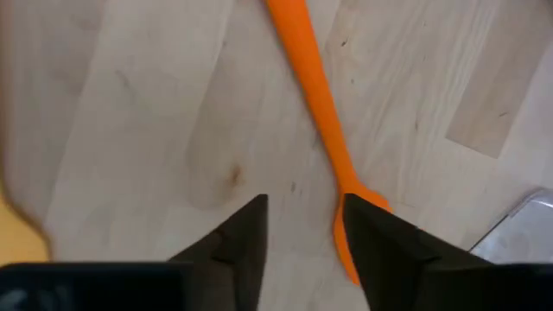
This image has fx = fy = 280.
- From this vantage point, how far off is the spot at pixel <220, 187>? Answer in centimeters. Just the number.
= 14.4
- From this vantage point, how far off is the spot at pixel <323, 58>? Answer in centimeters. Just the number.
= 14.5
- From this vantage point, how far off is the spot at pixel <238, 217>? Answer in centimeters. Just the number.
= 8.2
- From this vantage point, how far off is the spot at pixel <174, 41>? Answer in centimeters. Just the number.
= 12.6
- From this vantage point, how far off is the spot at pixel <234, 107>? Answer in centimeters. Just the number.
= 13.8
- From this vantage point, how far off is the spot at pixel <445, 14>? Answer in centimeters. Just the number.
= 15.9
